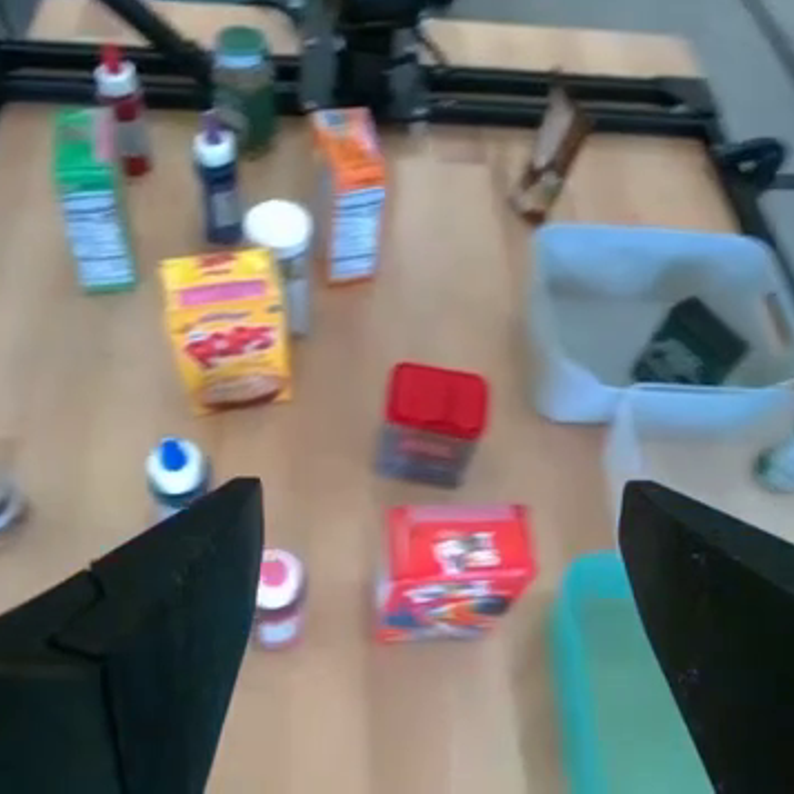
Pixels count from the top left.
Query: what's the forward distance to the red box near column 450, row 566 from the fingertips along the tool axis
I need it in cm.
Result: 20.9 centimetres
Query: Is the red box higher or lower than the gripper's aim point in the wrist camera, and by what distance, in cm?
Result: down: 15.2 centimetres
